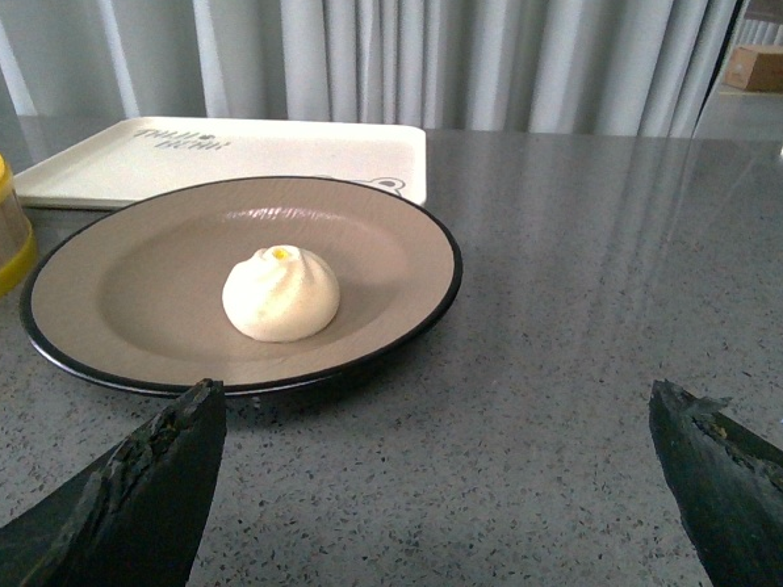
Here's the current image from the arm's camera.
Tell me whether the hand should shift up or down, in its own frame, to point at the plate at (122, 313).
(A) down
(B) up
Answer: A
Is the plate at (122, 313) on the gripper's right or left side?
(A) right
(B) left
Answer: B
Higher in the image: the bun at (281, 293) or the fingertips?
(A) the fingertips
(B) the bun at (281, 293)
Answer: B
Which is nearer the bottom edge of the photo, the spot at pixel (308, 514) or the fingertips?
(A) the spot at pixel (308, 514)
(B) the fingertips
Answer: A
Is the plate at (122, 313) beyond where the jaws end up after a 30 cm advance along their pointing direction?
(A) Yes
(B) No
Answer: B
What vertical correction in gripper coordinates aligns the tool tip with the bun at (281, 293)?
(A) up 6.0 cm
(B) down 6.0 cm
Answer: B
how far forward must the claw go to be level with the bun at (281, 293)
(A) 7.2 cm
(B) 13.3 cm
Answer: B
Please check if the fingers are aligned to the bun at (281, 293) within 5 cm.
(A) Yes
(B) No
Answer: B
